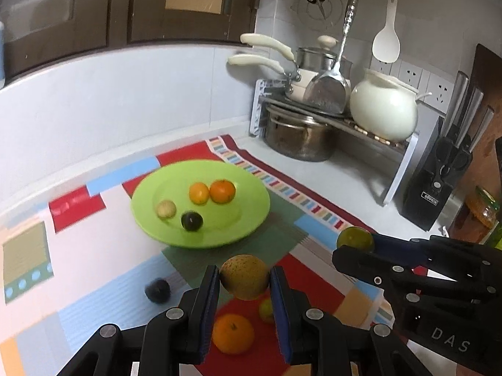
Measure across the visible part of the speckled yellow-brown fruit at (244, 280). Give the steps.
Physical span: about 2.6 cm
Edge pixels: (244, 254), (244, 300)
Apparent span = 300 - 254 = 46 px
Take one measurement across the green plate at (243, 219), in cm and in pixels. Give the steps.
Physical span: about 21.9 cm
Edge pixels: (130, 204), (270, 204)
Apparent span = 270 - 130 = 140 px
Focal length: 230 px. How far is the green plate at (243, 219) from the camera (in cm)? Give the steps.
Depth = focal length * physical span / apparent span = 230 * 21.9 / 140 = 36.0 cm
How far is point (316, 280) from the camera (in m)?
0.274
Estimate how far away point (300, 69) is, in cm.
43.6
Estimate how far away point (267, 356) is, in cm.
19.6
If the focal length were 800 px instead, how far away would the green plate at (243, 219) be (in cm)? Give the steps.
Depth = focal length * physical span / apparent span = 800 * 21.9 / 140 = 125.1 cm
